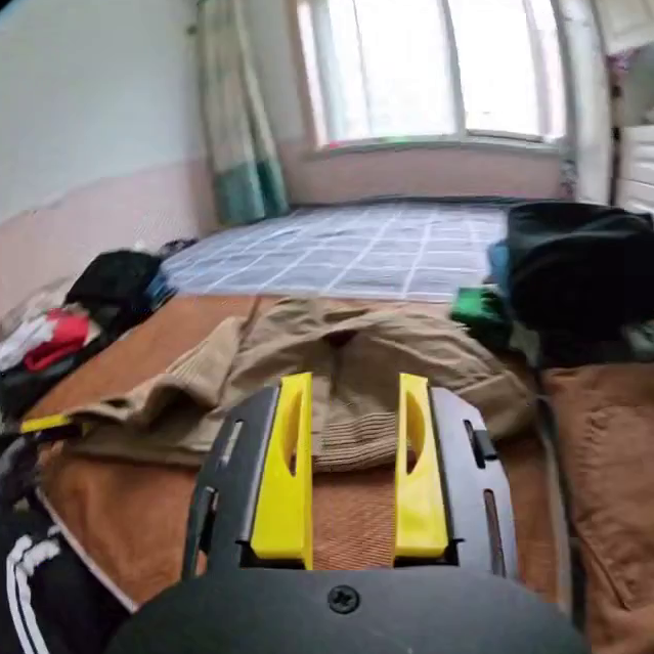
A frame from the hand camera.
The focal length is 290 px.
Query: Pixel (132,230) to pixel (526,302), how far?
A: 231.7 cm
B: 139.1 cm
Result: A
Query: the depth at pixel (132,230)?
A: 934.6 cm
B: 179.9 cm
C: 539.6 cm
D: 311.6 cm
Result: B
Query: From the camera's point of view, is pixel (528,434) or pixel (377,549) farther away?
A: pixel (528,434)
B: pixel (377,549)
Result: A
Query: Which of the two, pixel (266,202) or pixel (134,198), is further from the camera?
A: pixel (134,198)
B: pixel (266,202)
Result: B
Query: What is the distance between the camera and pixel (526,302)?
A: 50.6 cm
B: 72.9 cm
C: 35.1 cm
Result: C
